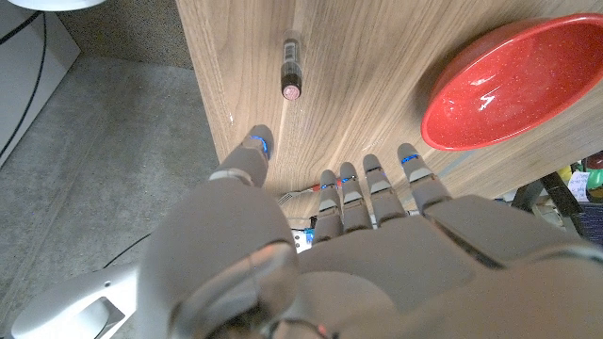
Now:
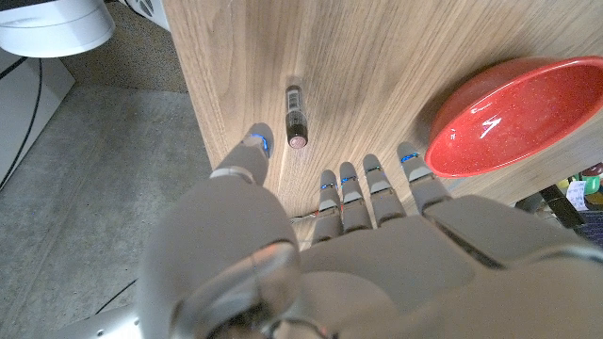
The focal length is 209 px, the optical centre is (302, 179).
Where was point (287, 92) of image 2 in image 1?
[284, 45]
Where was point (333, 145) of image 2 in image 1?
[331, 112]
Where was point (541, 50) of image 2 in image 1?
[549, 12]
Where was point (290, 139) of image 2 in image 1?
[284, 89]
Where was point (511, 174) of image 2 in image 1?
[511, 157]
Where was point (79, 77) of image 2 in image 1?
[84, 47]
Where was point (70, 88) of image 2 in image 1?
[75, 59]
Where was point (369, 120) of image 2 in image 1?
[368, 85]
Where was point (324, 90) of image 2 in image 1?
[323, 49]
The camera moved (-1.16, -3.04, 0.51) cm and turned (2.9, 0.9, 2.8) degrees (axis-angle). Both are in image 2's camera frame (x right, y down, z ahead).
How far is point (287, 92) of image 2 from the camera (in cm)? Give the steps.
Match in image 1: (284, 45)
Lens distortion: small, but non-square pixels can throw off triangulation
Estimated depth ≈ 20.0 cm
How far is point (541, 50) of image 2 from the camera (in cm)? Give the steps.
Match in image 1: (549, 12)
Lens distortion: small, but non-square pixels can throw off triangulation
Estimated depth ≈ 21.4 cm
